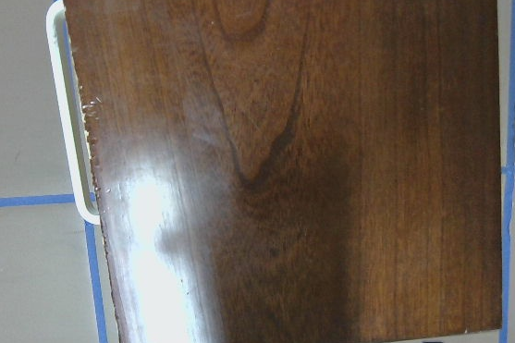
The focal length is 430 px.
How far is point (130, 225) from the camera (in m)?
0.28
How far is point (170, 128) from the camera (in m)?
0.27
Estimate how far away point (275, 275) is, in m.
0.28
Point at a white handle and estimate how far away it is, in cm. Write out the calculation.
Position in the image: (56, 14)
Edges: (52, 5), (89, 221)
Size in the image = √((89 - 52)² + (221 - 5)²) = 219 px
Physical size ≈ 16.0 cm
Depth = focal length × physical size / size in the image = 430 × 16.0 / 219 = 31.4 cm
